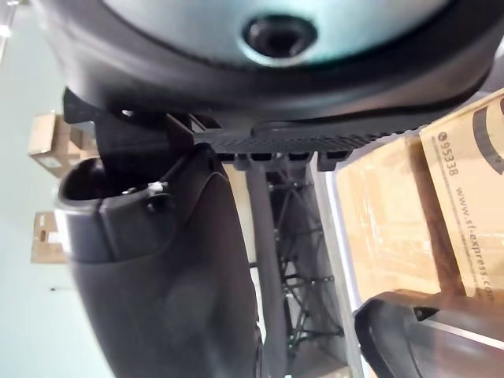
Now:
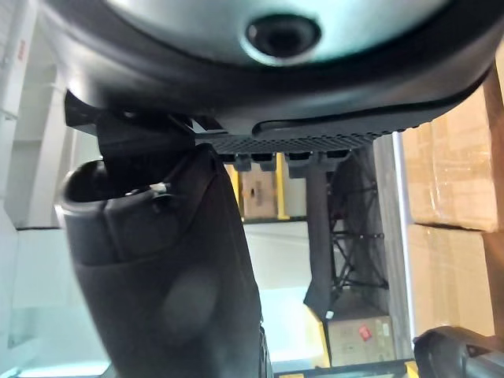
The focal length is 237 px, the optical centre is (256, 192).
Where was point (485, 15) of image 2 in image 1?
on the gripper
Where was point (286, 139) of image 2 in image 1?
on the gripper
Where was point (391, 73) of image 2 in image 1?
on the gripper
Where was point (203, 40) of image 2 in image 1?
moved
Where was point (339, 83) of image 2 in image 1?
on the gripper
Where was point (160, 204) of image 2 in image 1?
on the gripper
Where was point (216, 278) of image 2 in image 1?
on the gripper
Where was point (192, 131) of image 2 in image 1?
on the gripper
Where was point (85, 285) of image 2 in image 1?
on the gripper
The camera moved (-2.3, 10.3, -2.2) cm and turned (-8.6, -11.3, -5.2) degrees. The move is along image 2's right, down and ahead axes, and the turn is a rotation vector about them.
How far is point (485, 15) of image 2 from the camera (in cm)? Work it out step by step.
Same point in image 1: it moves with the camera, so can't triangulate
Depth by eye ≈ 4.3 cm
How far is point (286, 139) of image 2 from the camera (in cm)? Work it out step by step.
Same point in image 1: it moves with the camera, so can't triangulate
Depth by eye ≈ 7.9 cm
